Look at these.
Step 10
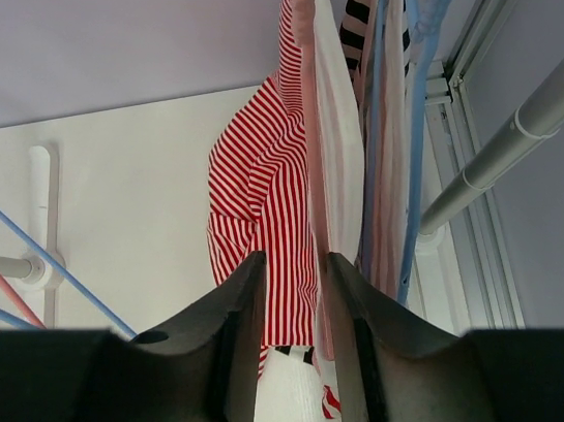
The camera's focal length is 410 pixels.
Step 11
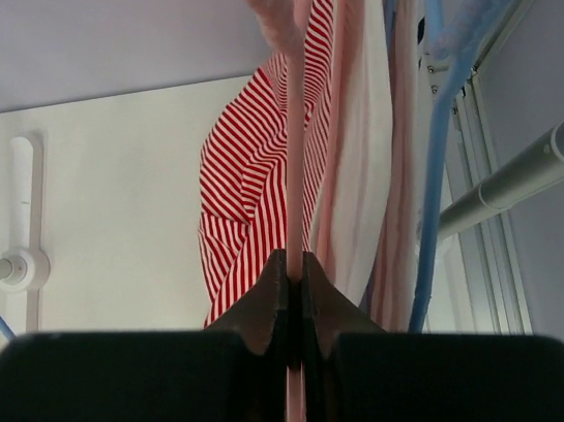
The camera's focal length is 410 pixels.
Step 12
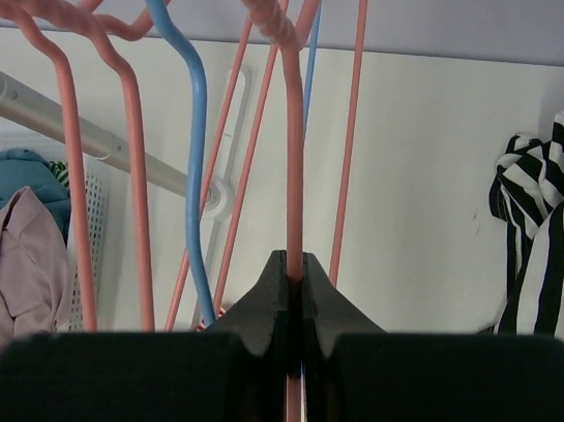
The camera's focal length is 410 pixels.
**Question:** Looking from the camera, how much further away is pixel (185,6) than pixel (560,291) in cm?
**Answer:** Approximately 12.9 cm

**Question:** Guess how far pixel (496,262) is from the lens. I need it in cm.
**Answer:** Approximately 46.7 cm

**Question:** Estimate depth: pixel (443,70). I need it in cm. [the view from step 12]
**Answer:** Approximately 51.7 cm

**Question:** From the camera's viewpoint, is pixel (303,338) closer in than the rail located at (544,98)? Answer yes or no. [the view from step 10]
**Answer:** No

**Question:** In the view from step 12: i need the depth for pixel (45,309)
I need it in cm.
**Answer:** Approximately 45.2 cm

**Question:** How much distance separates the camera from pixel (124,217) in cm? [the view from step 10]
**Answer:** Approximately 58.3 cm

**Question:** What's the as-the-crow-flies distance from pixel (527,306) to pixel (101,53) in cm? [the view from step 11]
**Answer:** Approximately 59.8 cm

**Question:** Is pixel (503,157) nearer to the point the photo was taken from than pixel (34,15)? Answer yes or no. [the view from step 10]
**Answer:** Yes

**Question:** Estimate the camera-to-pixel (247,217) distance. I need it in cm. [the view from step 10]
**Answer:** Approximately 53.7 cm

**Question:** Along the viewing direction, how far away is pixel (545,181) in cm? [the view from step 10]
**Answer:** Approximately 42.3 cm

